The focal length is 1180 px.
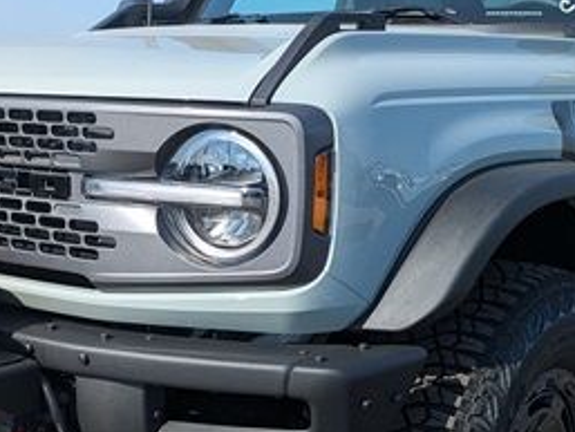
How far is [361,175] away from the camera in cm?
227

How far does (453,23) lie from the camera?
10.8 feet

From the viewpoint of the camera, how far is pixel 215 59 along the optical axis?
7.95ft

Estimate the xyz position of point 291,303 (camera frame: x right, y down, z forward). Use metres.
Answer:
(0.01, 0.16, 2.21)

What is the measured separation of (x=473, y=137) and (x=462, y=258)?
37cm

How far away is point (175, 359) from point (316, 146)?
0.47 meters

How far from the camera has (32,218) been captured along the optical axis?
2.49m

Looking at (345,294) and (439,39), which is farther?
(439,39)

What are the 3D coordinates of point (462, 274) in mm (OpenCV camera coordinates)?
(342, 114, 2298)

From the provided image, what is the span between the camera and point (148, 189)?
2.29 m

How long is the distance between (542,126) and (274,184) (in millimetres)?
893

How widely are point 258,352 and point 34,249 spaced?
0.60 m

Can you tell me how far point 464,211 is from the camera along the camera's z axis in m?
2.41

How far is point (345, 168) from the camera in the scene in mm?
2232

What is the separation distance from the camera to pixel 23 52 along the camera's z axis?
2.72 meters

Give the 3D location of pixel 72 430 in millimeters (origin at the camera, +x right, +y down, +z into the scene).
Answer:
(-437, 437, 2390)

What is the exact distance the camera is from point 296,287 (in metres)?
2.21

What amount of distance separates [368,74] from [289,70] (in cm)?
18

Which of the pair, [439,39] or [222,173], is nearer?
[222,173]

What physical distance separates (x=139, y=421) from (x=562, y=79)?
1425mm
